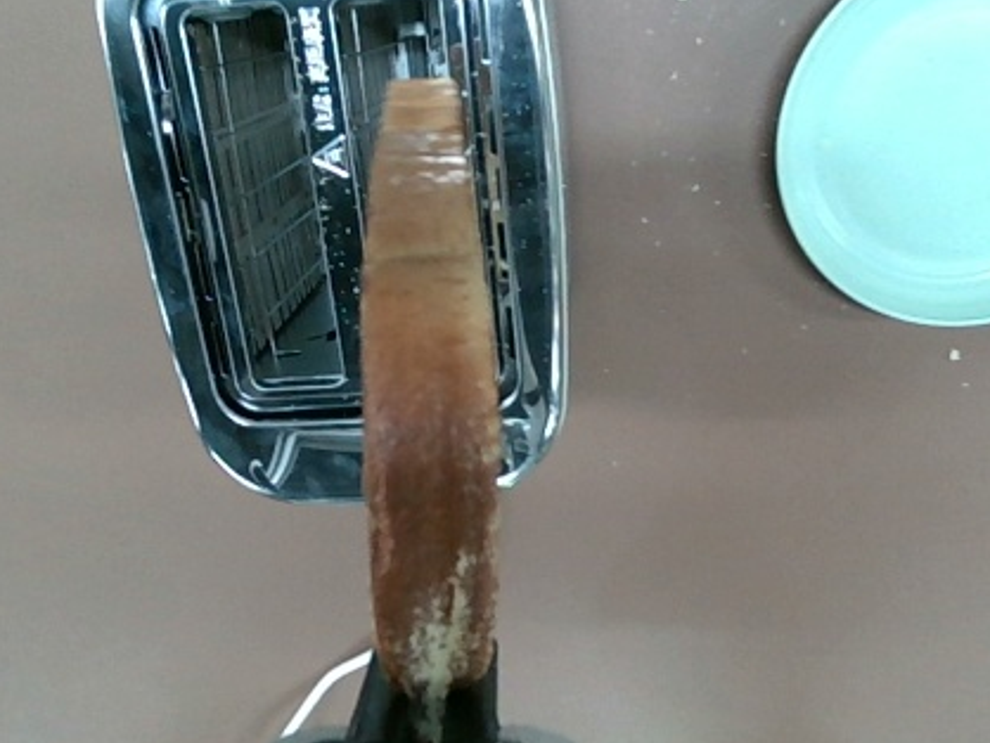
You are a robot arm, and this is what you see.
What's the minimum gripper opening that fits around the brown bread slice? Report lengths in meters. Answer: 0.018 meters
Now find how far the toaster near (x=508, y=48) is from the brown bread slice near (x=429, y=450). Report lengths in meters. Answer: 0.211 meters
Longest side of the brown bread slice — how long? Report lengths in meters. Answer: 0.113 meters
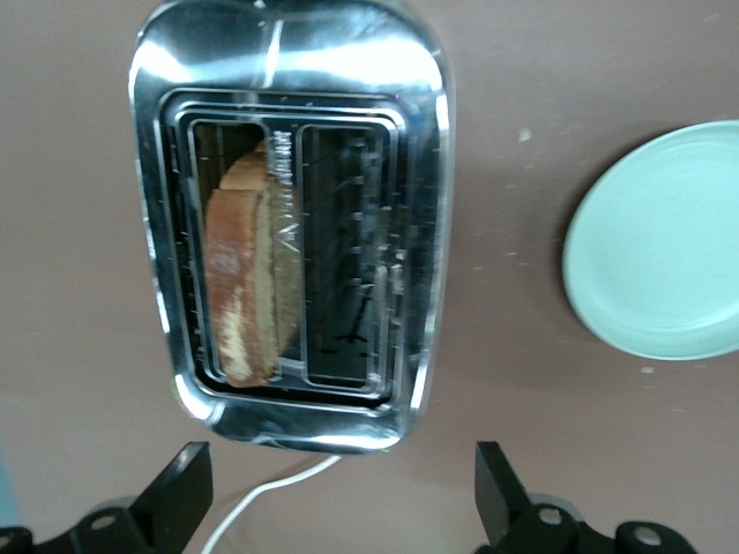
Now find how far the toaster near (x=289, y=224) is from the upright slice near (x=245, y=270). Report lengths in meters. Answer: 0.046 meters
Longest side of the upright slice — how long? Report lengths in meters. Answer: 0.112 meters
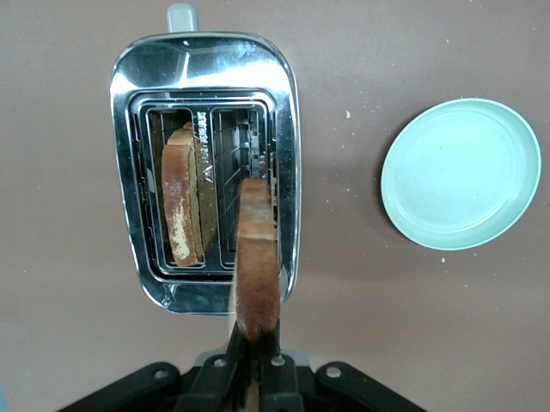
Now find how far the bread slice near (x=256, y=257) is from the toaster near (x=137, y=163). Report lengths in meters. Answer: 0.182 meters
